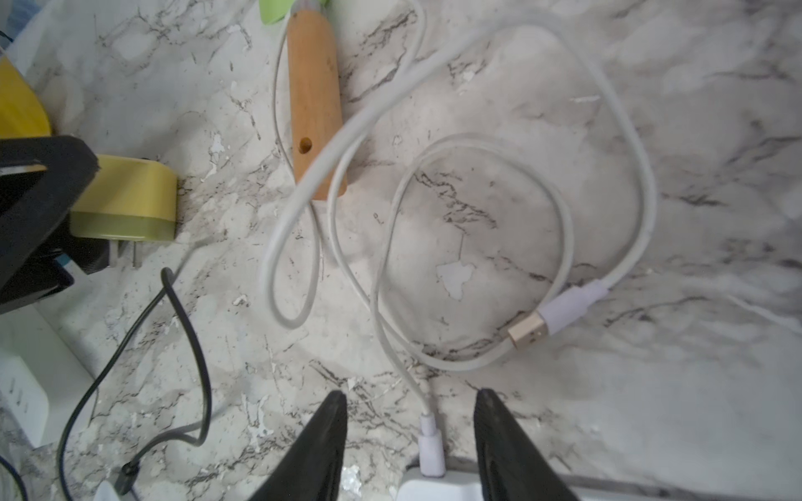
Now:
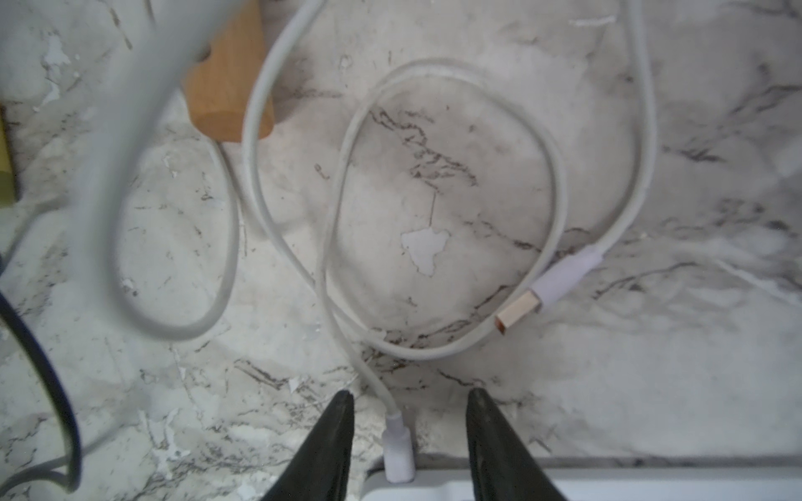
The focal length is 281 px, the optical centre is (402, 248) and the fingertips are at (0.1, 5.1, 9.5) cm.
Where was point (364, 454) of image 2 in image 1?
[404, 450]
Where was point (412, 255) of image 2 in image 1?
[444, 283]
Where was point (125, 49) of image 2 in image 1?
[256, 140]
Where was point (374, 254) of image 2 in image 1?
[415, 281]
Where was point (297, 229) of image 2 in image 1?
[358, 261]
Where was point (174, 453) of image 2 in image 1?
[262, 431]
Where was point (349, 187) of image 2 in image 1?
[397, 229]
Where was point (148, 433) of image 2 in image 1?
[246, 413]
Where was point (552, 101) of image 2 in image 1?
[557, 160]
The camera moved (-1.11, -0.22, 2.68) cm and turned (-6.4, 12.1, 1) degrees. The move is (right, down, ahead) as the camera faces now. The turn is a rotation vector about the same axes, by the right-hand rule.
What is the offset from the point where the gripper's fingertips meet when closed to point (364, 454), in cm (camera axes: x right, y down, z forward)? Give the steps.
Same point in image 1: (404, 450)
Lens distortion: small
Corrected for the turn = (404, 450) rotated by (6.4, -12.1, -1) degrees = (349, 409)
Shift in y = 409 − 454 = -45 px
Pixels from centre = 409 − 248 = 161 px
Depth = (focal length × move down − pixels from centre × move ahead) / shift = (281 × (-0.22) − 161 × 2.68) / (-45) = (-61.82 − 431.48) / (-45) = -493.3 / (-45) = 11.0 cm
Right of the camera ≈ -1.5 cm
Down from the camera ≈ 7.5 cm
From the fingertips = (right, down, depth) − fingertips = (-1.5, 7.5, 11.0) − (0.1, 5.1, 9.5) = (-1.6, 2.4, 1.5) cm
Would the fingertips close on that exact spot? no
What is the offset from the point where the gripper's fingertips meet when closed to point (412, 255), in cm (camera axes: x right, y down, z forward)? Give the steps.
Same point in image 1: (444, 283)
Lens distortion: small
Corrected for the turn = (444, 283) rotated by (6.4, -12.1, -1) degrees = (384, 251)
Shift in x = 384 − 412 = -28 px
Pixels from centre = 384 − 402 = -18 px
Depth = (focal length × move right − pixels from centre × move ahead) / shift = (281 × (-1.11) − (-18) × 2.68) / (-28) = (-311.91 − (-48.24)) / (-28) = -263.67 / (-28) = 9.4 cm
Right of the camera = (x − centre x) × depth / focal length = (412 − 402) × 9.4 / 281 = 0.3 cm
Down from the camera = (y − centre y) × depth / focal length = (255 − 248) × 9.4 / 281 = 0.2 cm
From the fingertips = (right, down, depth) − fingertips = (0.3, 0.2, 9.4) − (0.1, 5.1, 9.5) = (0.2, -4.9, -0.1) cm
Would the fingertips close on that exact spot? no
